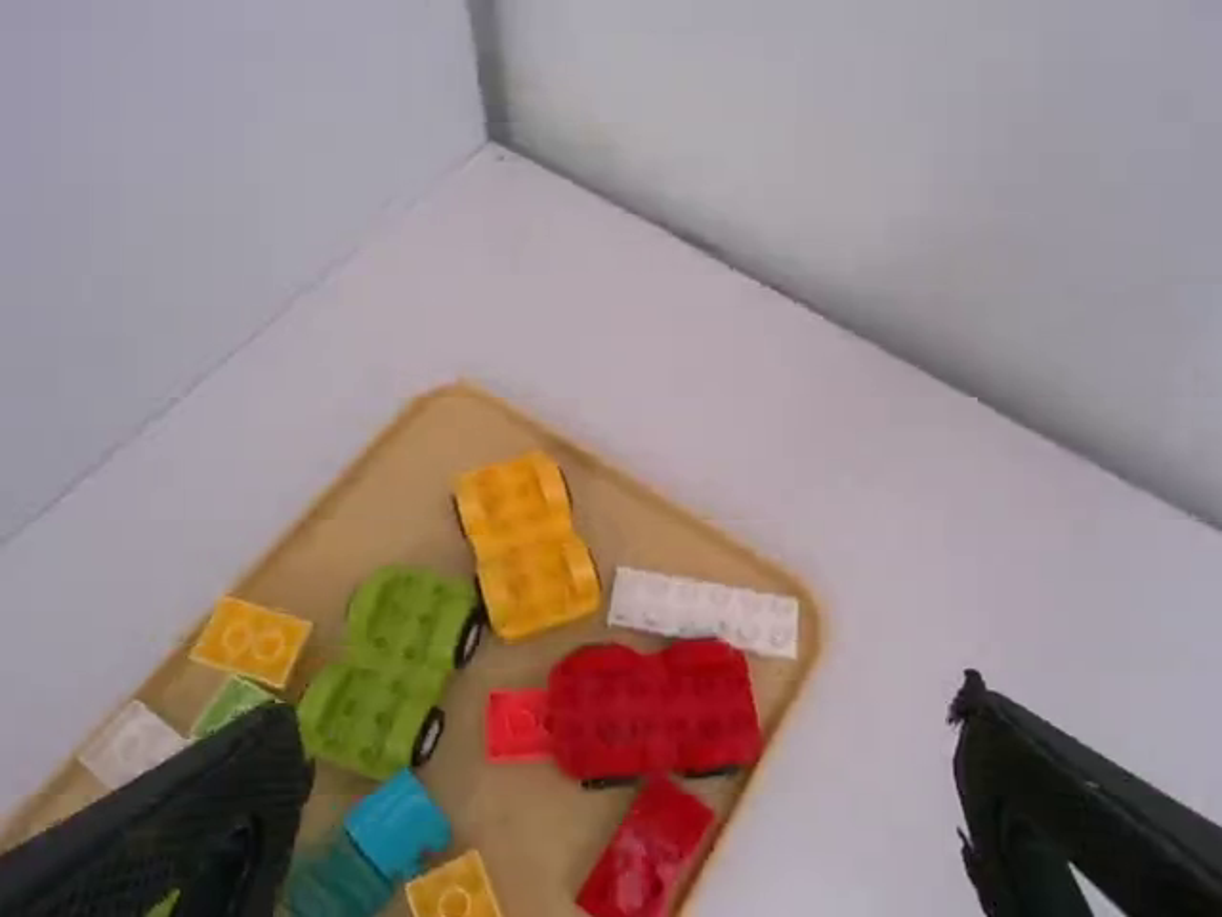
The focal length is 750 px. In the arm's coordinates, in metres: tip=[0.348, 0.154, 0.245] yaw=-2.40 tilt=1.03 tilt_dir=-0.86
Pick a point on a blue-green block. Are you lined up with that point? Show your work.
Blue-green block: pixel (398, 824)
Spot straight below the gripper: (606, 878)
Error right in the image ≈ -0.086 m
Error up in the image ≈ 0.020 m
Image right, in the arm's axes = (cos(yaw), sin(yaw)) = (cos(-2.40), sin(-2.40)) = (-0.737, -0.675)
Image up, in the arm's axes = (-sin(yaw), cos(yaw)) = (0.675, -0.737)
Move = error right * image right + error up * image up = -0.086 * (-0.737, -0.675) + 0.020 * (0.675, -0.737) = (0.077, 0.043) m
Target = tip + move = (0.348, 0.154) + (0.077, 0.043) = (0.425, 0.197) m
Distance to move = sqrt(0.077^2 + 0.043^2) = 0.088 m
Lined up (within 0.02 m)? 0.088 >= 0.02, so no
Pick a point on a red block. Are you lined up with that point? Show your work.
Red block: pixel (646, 847)
Spot straight below the gripper: (606, 878)
Error right in the image ≈ 0.018 m
Error up in the image ≈ 0.012 m
Image right, in the arm's axes = (cos(yaw), sin(yaw)) = (cos(-2.40), sin(-2.40)) = (-0.737, -0.675)
Image up, in the arm's axes = (-sin(yaw), cos(yaw)) = (0.675, -0.737)
Move = error right * image right + error up * image up = 0.018 * (-0.737, -0.675) + 0.012 * (0.675, -0.737) = (-0.005, -0.021) m
Target = tip + move = (0.348, 0.154) + (-0.005, -0.021) = (0.343, 0.133) m
Distance to move = sqrt((-0.005)^2 + (-0.021)^2) = 0.022 m
Lined up (within 0.02 m)? 0.022 >= 0.02, so no
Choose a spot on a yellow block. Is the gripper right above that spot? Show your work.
Yellow block: pixel (249, 639)
Spot straight below the gripper: (606, 878)
Error right in the image ≈ -0.170 m
Error up in the image ≈ 0.099 m
Image right, in the arm's axes = (cos(yaw), sin(yaw)) = (cos(-2.40), sin(-2.40)) = (-0.737, -0.675)
Image up, in the arm's axes = (-sin(yaw), cos(yaw)) = (0.675, -0.737)
Move = error right * image right + error up * image up = -0.170 * (-0.737, -0.675) + 0.099 * (0.675, -0.737) = (0.192, 0.042) m
Target = tip + move = (0.348, 0.154) + (0.192, 0.042) = (0.540, 0.196) m
Distance to move = sqrt(0.192^2 + 0.042^2) = 0.197 m
Lined up (within 0.02 m)? 0.197 >= 0.02, so no
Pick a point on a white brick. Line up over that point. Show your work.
White brick: pixel (705, 612)
Spot straight below the gripper: (606, 878)
Error right in the image ≈ 0.051 m
Error up in the image ≈ 0.120 m
Image right, in the arm's axes = (cos(yaw), sin(yaw)) = (cos(-2.40), sin(-2.40)) = (-0.737, -0.675)
Image up, in the arm's axes = (-sin(yaw), cos(yaw)) = (0.675, -0.737)
Move = error right * image right + error up * image up = 0.051 * (-0.737, -0.675) + 0.120 * (0.675, -0.737) = (0.043, -0.123) m
Target = tip + move = (0.348, 0.154) + (0.043, -0.123) = (0.391, 0.031) m
Distance to move = sqrt(0.043^2 + (-0.123)^2) = 0.130 m
Lined up to begin with (within 0.02 m)? 0.130 >= 0.02, so no
